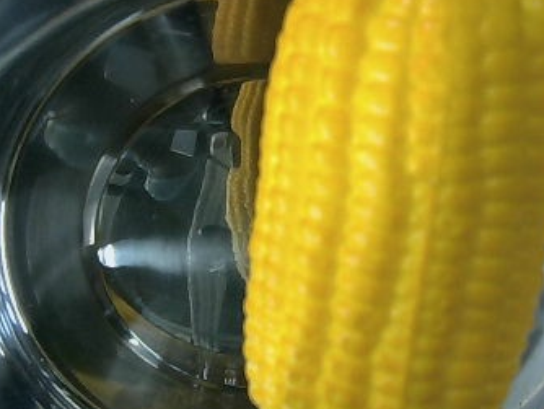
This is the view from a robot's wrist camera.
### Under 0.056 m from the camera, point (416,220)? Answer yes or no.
no

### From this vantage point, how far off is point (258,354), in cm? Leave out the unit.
13.4

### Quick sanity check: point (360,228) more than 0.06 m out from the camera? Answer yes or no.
yes

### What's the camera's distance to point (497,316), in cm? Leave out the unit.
12.4

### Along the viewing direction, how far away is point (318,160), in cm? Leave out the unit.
12.0

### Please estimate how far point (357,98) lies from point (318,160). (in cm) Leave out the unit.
1.2

